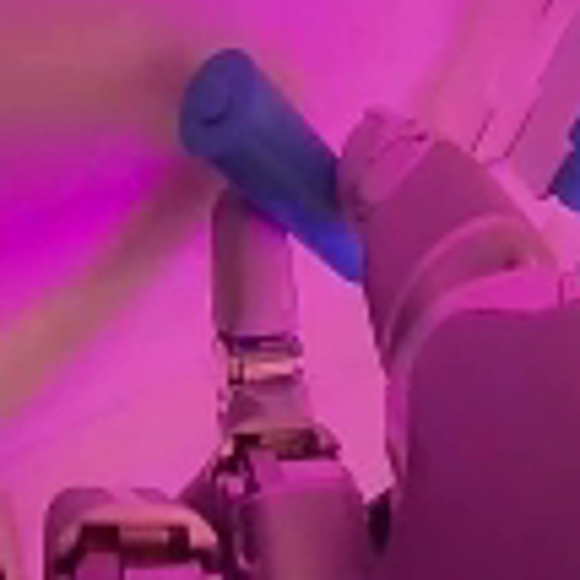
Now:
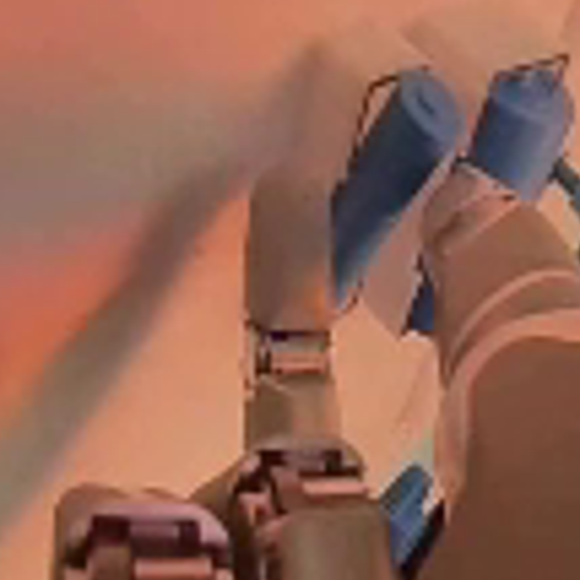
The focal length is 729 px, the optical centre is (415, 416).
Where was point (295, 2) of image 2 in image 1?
out of view
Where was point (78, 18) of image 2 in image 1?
out of view
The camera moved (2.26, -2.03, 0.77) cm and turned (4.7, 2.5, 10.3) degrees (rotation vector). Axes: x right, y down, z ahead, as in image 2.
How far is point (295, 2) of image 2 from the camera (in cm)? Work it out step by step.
In image 1: out of view, so can't triangulate
Depth ~ 11.4 cm
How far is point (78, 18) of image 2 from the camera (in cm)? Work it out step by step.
In image 1: out of view, so can't triangulate
Depth ~ 8.3 cm
